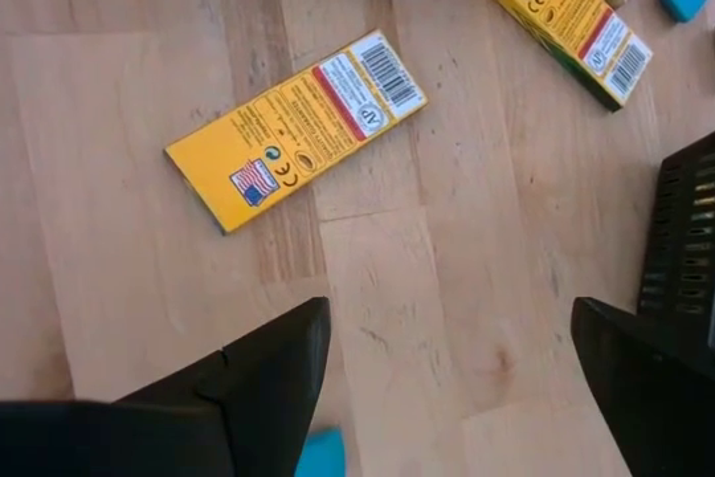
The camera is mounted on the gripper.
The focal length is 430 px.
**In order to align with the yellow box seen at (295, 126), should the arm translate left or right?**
Left

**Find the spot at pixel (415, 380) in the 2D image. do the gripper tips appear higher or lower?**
Higher

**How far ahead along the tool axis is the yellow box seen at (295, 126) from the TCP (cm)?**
7.5 centimetres

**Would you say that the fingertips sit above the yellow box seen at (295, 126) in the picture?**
No

